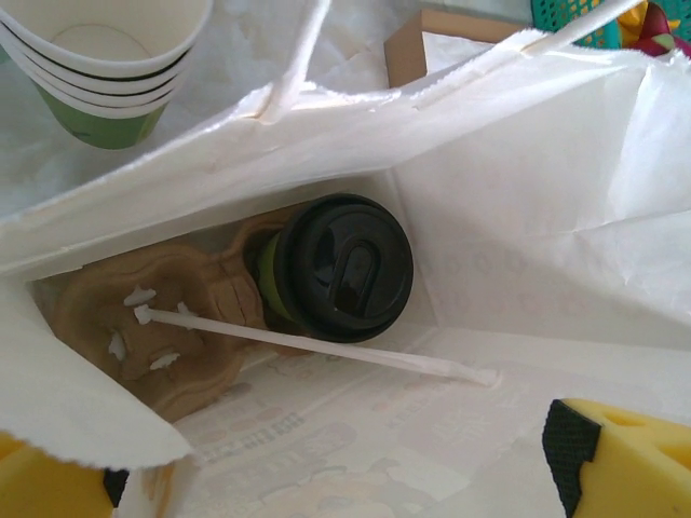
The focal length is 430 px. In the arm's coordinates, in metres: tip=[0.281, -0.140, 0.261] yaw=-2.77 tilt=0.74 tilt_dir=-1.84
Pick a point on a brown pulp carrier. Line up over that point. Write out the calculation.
Brown pulp carrier: pixel (152, 327)
Spot straight below the gripper: (177, 343)
Offset right in the picture ≈ -0.017 m
Offset up in the picture ≈ 0.011 m
Picture right, in the arm's axes = (cos(yaw), sin(yaw)) = (cos(-2.77), sin(-2.77)) = (-0.932, -0.363)
Picture up, in the arm's axes = (-sin(yaw), cos(yaw)) = (0.363, -0.932)
Move = offset right × picture right + offset up × picture up = -0.017 × (-0.932, -0.363) + 0.011 × (0.363, -0.932) = (0.020, -0.004) m
New position = tip + move = (0.281, -0.140) + (0.020, -0.004) = (0.301, -0.144) m
Length of the move = √(0.020² + (-0.004)²) = 0.02040 m
Already lined up (within 0.02 m)? 0.02040 ≥ 0.02, so no
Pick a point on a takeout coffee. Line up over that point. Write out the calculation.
Takeout coffee: pixel (338, 268)
Spot straight below the gripper: (177, 343)
Offset right in the picture ≈ 0.064 m
Offset up in the picture ≈ 0.047 m
Picture right, in the arm's axes = (cos(yaw), sin(yaw)) = (cos(-2.77), sin(-2.77)) = (-0.932, -0.363)
Picture up, in the arm's axes = (-sin(yaw), cos(yaw)) = (0.363, -0.932)
Move = offset right × picture right + offset up × picture up = 0.064 × (-0.932, -0.363) + 0.047 × (0.363, -0.932) = (-0.043, -0.067) m
New position = tip + move = (0.281, -0.140) + (-0.043, -0.067) = (0.238, -0.207) m
Length of the move = √((-0.043)² + (-0.067)²) = 0.080 m
Already lined up (within 0.02 m)? 0.080 ≥ 0.02, so no
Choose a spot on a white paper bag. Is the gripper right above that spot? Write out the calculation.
White paper bag: pixel (518, 182)
Spot straight below the gripper: (177, 343)
Offset right in the picture ≈ 0.125 m
Offset up in the picture ≈ 0.087 m
Picture right, in the arm's axes = (cos(yaw), sin(yaw)) = (cos(-2.77), sin(-2.77)) = (-0.932, -0.363)
Picture up, in the arm's axes = (-sin(yaw), cos(yaw)) = (0.363, -0.932)
Move = offset right × picture right + offset up × picture up = 0.125 × (-0.932, -0.363) + 0.087 × (0.363, -0.932) = (-0.085, -0.126) m
New position = tip + move = (0.281, -0.140) + (-0.085, -0.126) = (0.196, -0.266) m
Length of the move = √((-0.085)² + (-0.126)²) = 0.152 m
Lined up (within 0.02 m)? 0.152 ≥ 0.02, so no
